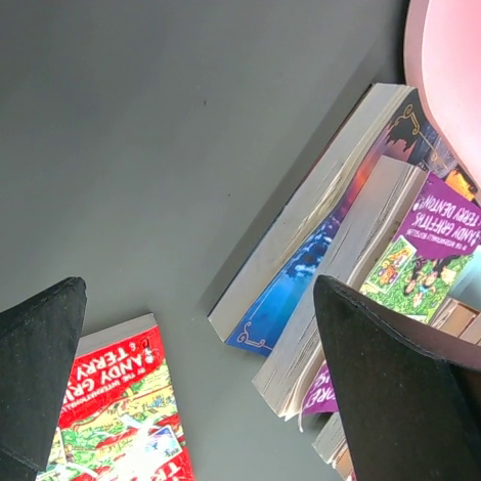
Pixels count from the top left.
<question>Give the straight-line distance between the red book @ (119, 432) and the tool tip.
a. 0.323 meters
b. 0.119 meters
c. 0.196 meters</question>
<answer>c</answer>
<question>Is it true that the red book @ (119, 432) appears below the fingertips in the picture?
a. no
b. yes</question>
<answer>b</answer>
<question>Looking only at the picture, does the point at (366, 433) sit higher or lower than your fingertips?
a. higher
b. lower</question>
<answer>b</answer>
